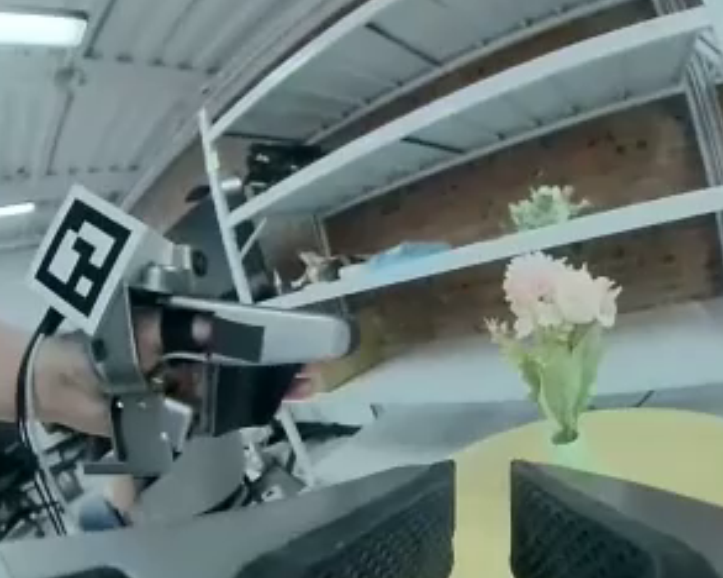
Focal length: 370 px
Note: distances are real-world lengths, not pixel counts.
**Question:** For the log: distance between the spot at 151,139 and the spot at 322,250?
**Answer:** 254cm

**Question:** For this image, determine the depth of the flowers @ 558,295.
**Answer:** 28cm

**Question:** Determine whether the spot at 583,300 is positioned farther from the camera than the spot at 475,268. Return a boolean.
**Answer:** false

